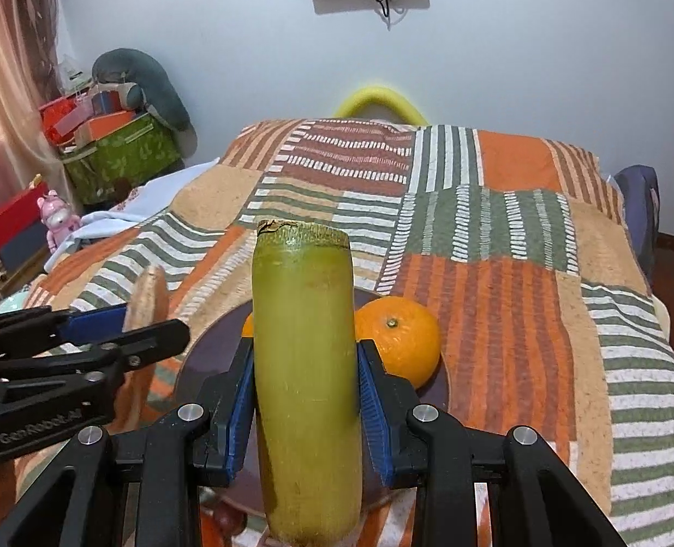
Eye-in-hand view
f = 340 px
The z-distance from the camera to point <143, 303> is 143mm.
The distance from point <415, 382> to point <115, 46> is 1948mm.
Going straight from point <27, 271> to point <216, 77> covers 1084mm.
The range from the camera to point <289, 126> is 539mm.
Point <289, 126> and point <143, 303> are 478mm apart.
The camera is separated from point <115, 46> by 1154mm.
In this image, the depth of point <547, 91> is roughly 904mm.
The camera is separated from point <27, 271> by 702mm.
